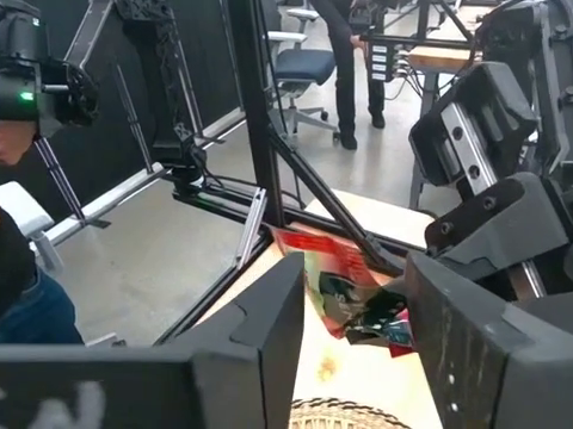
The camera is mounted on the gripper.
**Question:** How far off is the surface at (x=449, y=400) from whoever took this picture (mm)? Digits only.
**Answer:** 76

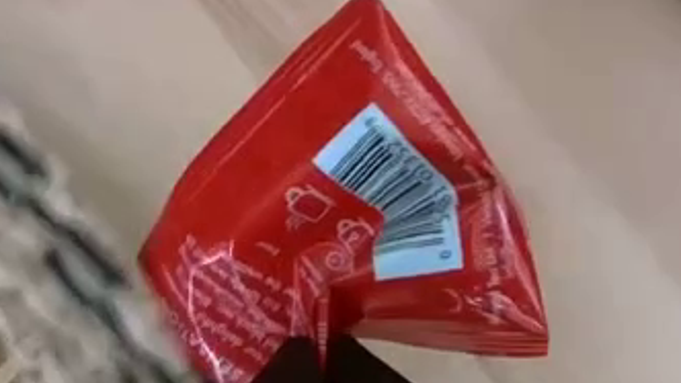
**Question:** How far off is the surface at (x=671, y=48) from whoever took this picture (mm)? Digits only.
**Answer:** 171

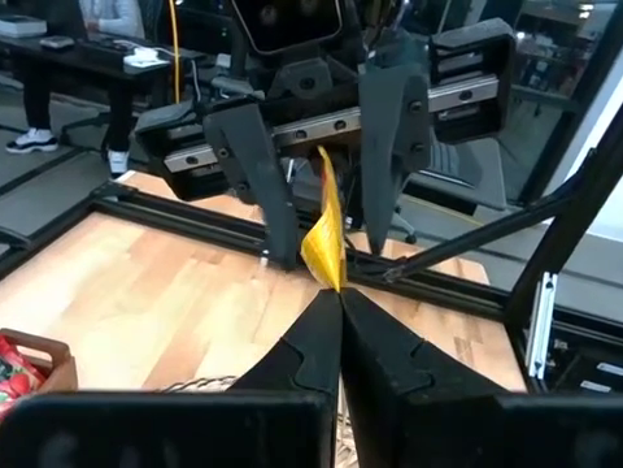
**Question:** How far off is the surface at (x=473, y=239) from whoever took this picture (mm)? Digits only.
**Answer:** 632

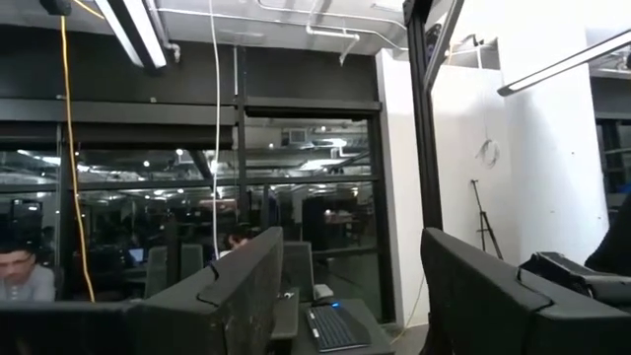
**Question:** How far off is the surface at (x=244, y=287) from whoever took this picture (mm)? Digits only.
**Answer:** 67

